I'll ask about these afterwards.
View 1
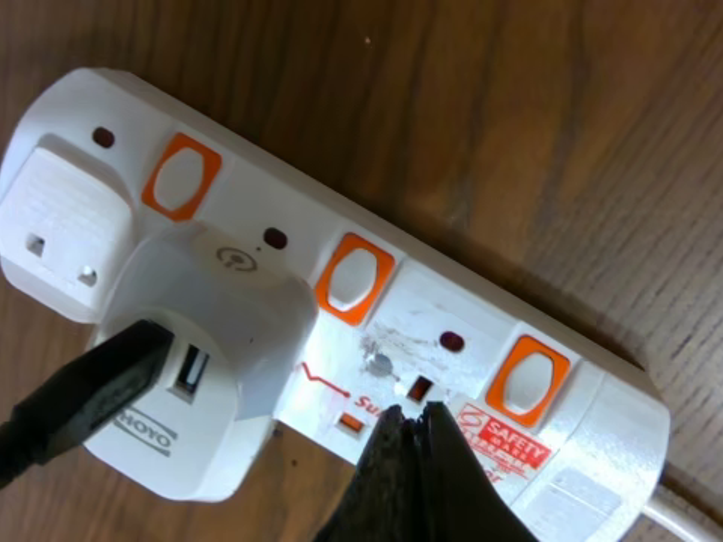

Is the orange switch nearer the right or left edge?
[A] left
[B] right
[B] right

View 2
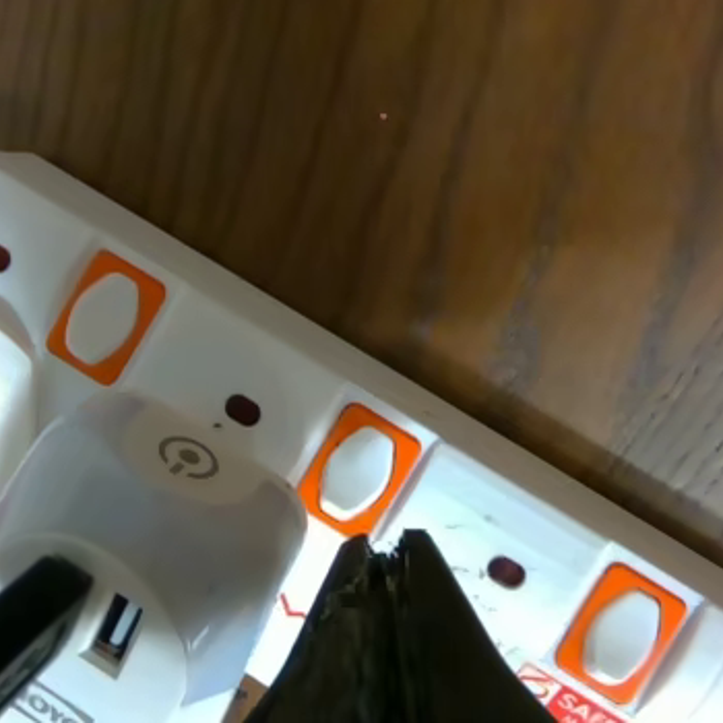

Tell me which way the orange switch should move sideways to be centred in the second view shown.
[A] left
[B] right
[B] right

